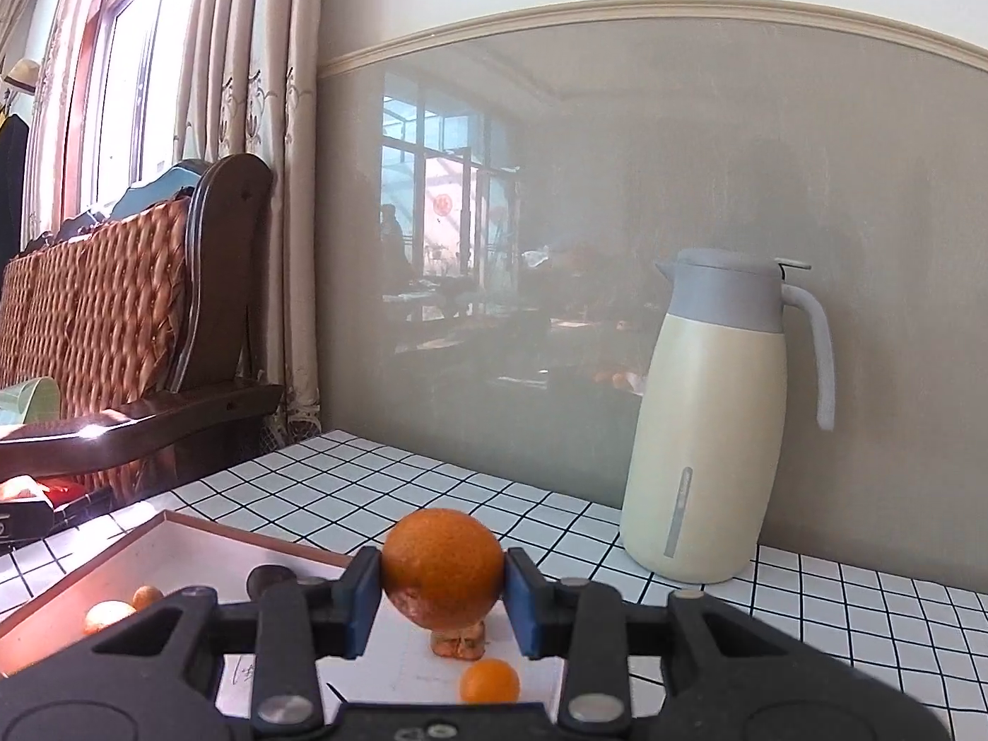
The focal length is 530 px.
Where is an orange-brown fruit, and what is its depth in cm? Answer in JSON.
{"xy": [442, 561], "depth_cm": 11.9}
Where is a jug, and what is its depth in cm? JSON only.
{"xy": [712, 409], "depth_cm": 36.4}
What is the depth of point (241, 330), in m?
0.709
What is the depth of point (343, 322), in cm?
73.9
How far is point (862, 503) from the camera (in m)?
0.408
